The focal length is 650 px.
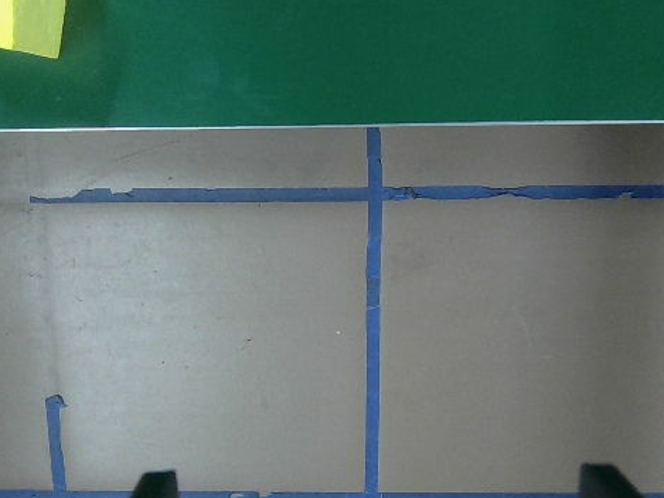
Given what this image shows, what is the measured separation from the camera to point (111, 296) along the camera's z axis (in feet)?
1.61

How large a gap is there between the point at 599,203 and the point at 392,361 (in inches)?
7.48

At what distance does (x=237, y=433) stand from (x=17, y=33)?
32.2 centimetres

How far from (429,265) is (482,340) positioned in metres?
0.07

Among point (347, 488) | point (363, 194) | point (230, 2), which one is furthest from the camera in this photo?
point (347, 488)

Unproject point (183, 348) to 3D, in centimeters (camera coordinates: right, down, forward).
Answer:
(-11.3, 7.6, 49.8)

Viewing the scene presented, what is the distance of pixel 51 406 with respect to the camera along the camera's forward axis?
0.51 metres

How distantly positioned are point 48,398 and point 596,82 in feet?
1.48

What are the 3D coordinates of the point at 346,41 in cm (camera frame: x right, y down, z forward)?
(0.8, -12.1, 38.0)

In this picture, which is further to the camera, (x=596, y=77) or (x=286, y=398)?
(x=286, y=398)

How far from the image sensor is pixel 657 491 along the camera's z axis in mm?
516

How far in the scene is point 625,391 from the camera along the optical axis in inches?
19.66

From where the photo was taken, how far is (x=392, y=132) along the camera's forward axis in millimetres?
464

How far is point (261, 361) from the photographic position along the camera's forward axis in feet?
1.64

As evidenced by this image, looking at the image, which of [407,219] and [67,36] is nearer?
[67,36]

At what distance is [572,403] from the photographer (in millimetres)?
502

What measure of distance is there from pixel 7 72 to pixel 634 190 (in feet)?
1.38

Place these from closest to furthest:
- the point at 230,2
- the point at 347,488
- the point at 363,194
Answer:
1. the point at 230,2
2. the point at 363,194
3. the point at 347,488

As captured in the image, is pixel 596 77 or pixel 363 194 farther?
pixel 363 194

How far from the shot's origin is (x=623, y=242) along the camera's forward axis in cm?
47.7

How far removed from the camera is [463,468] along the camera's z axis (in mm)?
514

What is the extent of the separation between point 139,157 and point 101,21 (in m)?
0.11

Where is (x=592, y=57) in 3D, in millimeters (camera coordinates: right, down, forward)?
(152, -112, 382)
